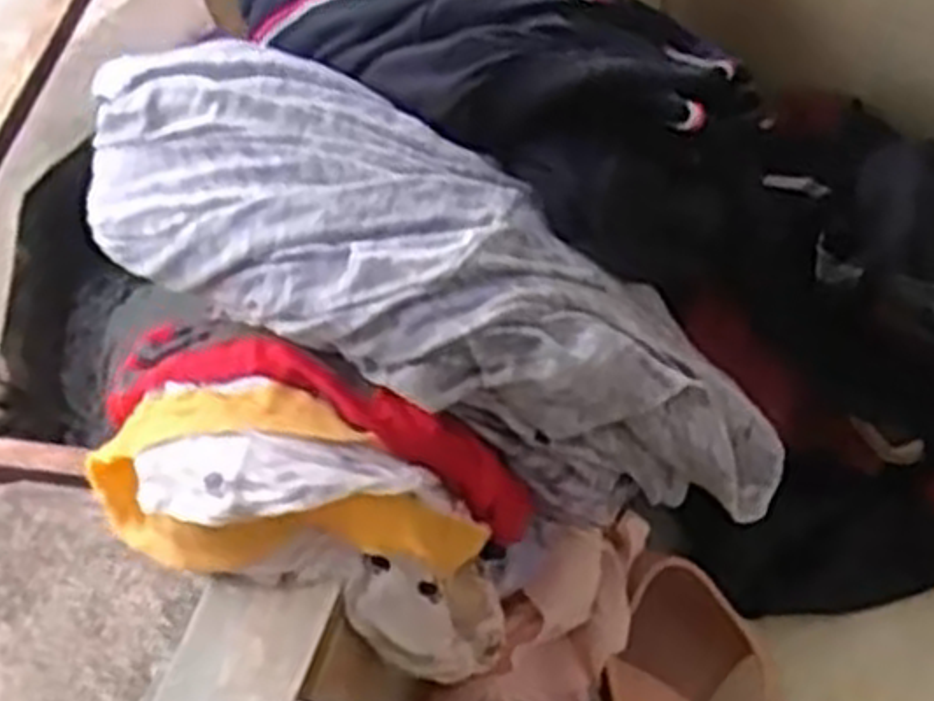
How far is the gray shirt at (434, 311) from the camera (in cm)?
44.7
